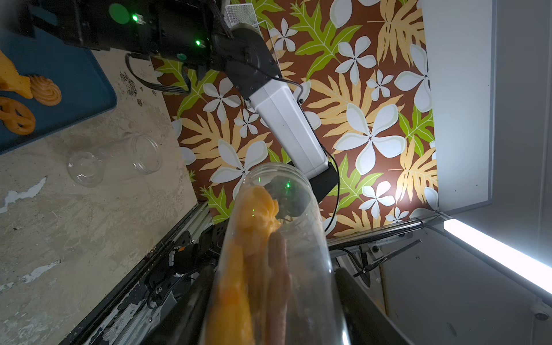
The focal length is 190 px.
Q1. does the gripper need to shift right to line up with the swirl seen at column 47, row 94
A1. no

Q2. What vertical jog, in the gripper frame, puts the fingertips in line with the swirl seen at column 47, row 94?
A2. Move 5.3 cm up.

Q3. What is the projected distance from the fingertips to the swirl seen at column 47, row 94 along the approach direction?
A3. Roughly 24.5 cm ahead of the tips.

